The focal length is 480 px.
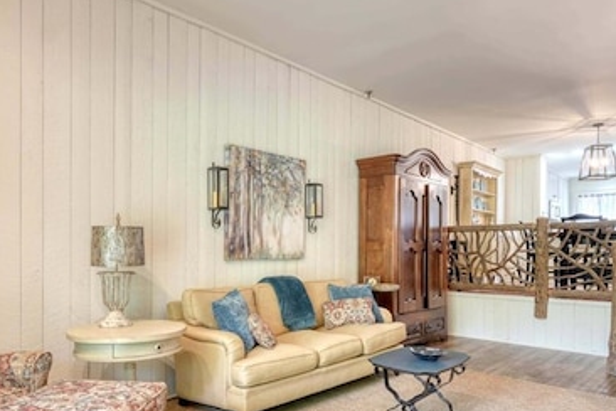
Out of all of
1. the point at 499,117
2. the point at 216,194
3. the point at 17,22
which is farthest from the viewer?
the point at 499,117

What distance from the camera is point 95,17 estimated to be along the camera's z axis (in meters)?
3.42

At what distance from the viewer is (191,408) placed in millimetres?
3440

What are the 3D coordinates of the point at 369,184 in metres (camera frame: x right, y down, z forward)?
(0.70, -0.22, 5.75)

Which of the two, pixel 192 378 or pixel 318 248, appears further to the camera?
pixel 318 248

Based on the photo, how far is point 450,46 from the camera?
460cm

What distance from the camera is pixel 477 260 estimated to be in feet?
22.8

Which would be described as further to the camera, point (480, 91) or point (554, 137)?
point (554, 137)

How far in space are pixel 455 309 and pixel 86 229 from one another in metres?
5.20

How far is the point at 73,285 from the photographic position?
10.3 ft

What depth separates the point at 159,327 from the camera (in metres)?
2.93

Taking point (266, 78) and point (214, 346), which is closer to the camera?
point (214, 346)

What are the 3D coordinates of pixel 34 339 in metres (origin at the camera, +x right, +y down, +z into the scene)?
(-1.74, 0.85, 2.91)

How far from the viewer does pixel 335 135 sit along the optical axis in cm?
560

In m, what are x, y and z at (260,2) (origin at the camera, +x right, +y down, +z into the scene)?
(-0.37, -1.51, 3.82)

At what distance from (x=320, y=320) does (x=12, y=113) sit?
9.73ft

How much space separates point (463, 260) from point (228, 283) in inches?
160

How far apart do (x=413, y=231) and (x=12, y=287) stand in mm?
4286

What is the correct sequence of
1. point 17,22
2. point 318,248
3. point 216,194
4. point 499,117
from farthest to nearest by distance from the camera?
point 499,117 → point 318,248 → point 216,194 → point 17,22

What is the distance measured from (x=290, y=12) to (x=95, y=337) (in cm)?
283

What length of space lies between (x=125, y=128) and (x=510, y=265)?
5.45m

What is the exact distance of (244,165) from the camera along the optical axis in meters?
4.38

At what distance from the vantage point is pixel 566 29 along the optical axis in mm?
4276
